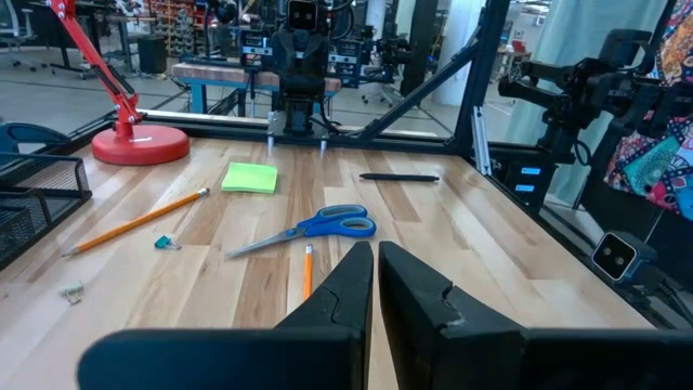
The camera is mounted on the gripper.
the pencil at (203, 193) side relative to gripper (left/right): left
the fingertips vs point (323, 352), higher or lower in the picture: higher
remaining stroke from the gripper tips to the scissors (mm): 316
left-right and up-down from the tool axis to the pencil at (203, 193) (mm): 215 left and 104 down
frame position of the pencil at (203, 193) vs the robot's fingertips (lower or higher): higher
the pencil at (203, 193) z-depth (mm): 487
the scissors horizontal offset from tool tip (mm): 22 left
